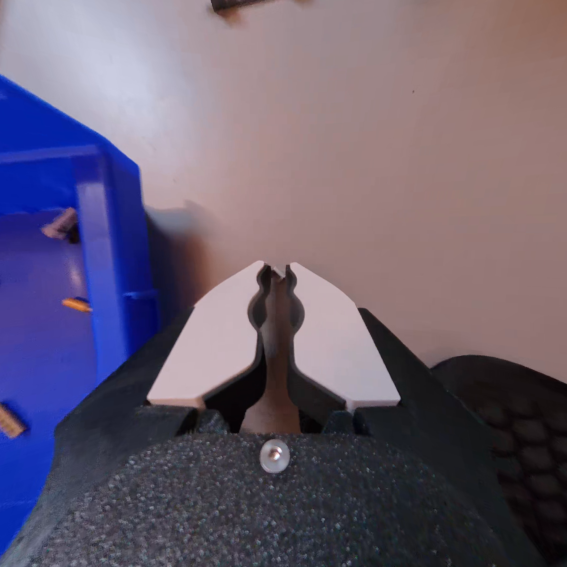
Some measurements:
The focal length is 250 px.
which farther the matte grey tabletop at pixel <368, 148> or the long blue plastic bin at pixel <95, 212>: the matte grey tabletop
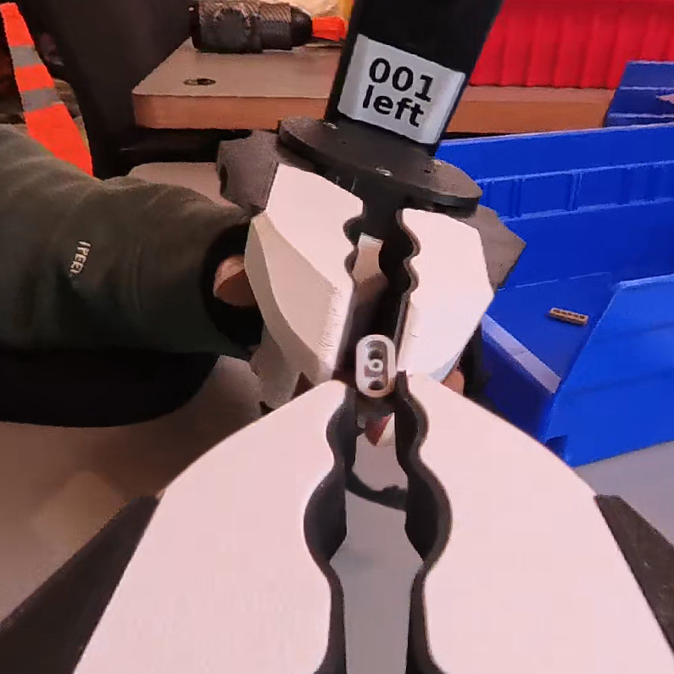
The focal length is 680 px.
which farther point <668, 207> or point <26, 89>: point <26, 89>
